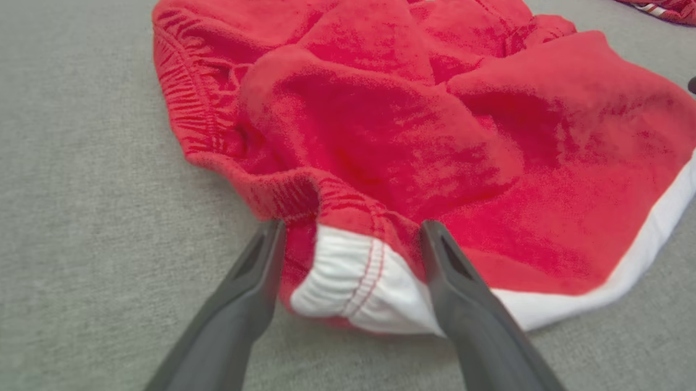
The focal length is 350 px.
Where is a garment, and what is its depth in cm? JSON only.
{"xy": [408, 123], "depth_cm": 13.0}
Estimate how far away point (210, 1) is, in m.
0.194
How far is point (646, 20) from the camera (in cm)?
33.4
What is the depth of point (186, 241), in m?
0.129
